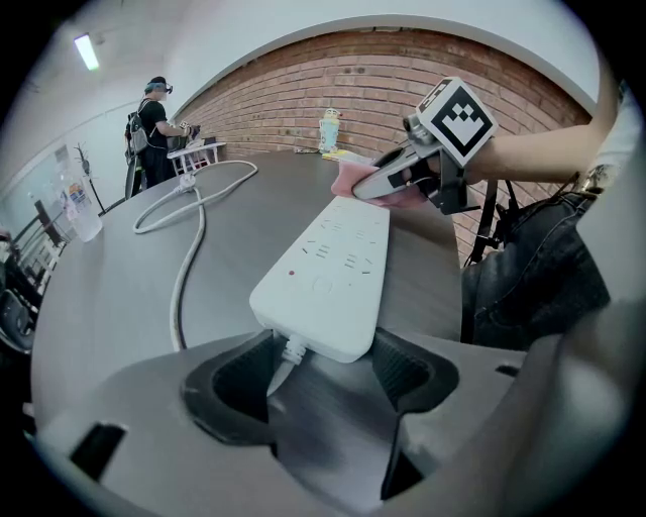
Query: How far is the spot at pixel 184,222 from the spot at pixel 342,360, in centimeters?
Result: 28.8 centimeters
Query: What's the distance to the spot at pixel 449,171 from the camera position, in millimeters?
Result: 123 millimeters
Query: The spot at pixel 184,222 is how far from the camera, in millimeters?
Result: 194 millimeters
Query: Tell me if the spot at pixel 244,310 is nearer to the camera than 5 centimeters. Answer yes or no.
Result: no
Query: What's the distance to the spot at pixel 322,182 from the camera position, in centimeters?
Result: 35.2 centimeters
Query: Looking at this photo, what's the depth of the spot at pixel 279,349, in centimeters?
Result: 10.9 centimeters
